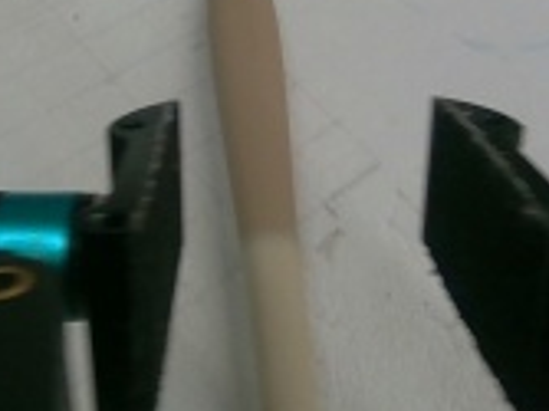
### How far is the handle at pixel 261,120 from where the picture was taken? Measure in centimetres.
21.6 centimetres

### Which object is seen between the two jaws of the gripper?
A long, two-tone brown and cream stick

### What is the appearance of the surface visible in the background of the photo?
It is a whitish surface marked with faint lines.

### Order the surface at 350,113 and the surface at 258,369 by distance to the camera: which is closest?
the surface at 258,369

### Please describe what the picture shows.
The picture shows the two black jaws of a gripper on either side of a long brown and cream stick-like object, against a whitish surface with faint lines.

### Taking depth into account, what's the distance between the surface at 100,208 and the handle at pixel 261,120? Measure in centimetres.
14.2 centimetres

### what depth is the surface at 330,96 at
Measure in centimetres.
23.6 centimetres

